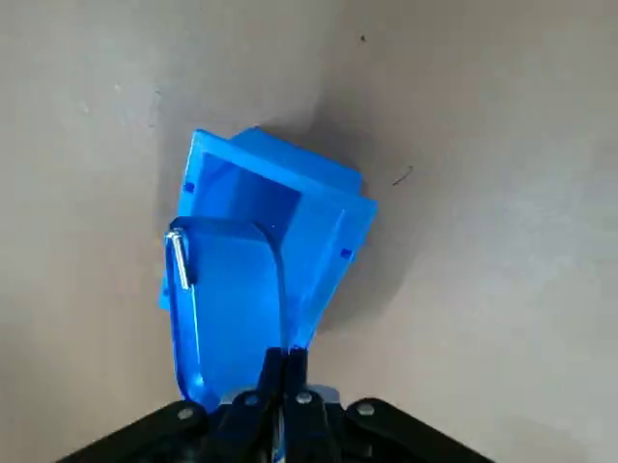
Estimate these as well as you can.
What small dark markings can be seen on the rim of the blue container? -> small square holes
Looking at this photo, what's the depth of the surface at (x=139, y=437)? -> Roughly 9.2 centimeters from the viewpoint.
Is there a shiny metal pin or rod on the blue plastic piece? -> Yes, there is a shiny metal rod on its left side.
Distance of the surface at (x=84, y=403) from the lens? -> 50.2 centimeters from the camera.
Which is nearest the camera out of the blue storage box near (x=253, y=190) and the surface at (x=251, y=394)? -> Should be the surface at (x=251, y=394).
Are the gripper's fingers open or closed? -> The gripper is closed, with its fingertips together.
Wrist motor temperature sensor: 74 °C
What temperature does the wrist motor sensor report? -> 74 °C
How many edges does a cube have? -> 12 edges
